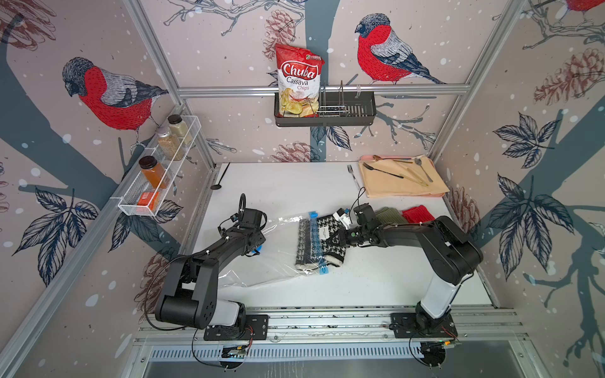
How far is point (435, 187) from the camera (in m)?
1.114
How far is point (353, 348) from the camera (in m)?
0.713
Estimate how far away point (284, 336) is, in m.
0.735
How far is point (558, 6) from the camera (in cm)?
61.8
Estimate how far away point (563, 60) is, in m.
0.607
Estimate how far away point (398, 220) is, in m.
0.963
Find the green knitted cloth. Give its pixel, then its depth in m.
(389, 217), 0.967 m
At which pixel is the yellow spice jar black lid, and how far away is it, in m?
(175, 122), 0.810 m
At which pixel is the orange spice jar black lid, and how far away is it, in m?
(157, 175), 0.688 m
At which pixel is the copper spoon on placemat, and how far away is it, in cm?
(377, 158), 124.0 cm
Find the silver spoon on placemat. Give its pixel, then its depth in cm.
(417, 160), 122.8 cm
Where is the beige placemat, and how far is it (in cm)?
(418, 176), 116.7 cm
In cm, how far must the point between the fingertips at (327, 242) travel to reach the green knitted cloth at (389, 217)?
29.1
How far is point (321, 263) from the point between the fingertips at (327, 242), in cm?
9.0
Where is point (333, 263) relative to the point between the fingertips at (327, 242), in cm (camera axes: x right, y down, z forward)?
1.7, 5.4, -7.9
